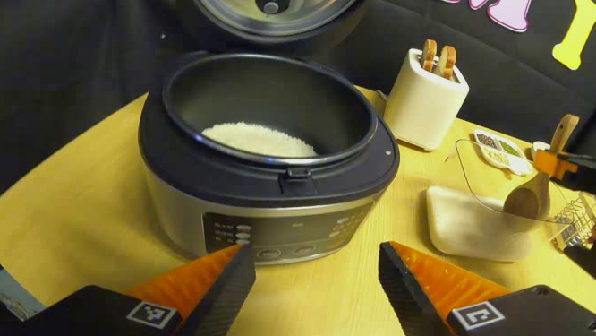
Input: camera to pixel (166, 43) distance pls
(A) 1.502 m
(B) 0.743 m
Output: (B) 0.743 m
Input: Which is more close to camera, pixel (375, 61) or pixel (288, 302)?
(A) pixel (288, 302)
(B) pixel (375, 61)
Output: (A) pixel (288, 302)
Input: Tell me the distance between the camera and pixel (403, 131).
(A) 0.309 m
(B) 0.184 m
(C) 0.519 m
Output: (C) 0.519 m
Input: Work out whether pixel (454, 175) or pixel (472, 245) is the more distant one.
(A) pixel (454, 175)
(B) pixel (472, 245)
Output: (A) pixel (454, 175)
Input: At what distance from the camera does pixel (219, 80) appear?
(A) 0.585 m
(B) 1.113 m
(C) 0.308 m
Output: (C) 0.308 m
Input: Between pixel (219, 80) and pixel (403, 131), how far is it?
(A) 0.587 m
(B) 0.364 m
Output: (B) 0.364 m
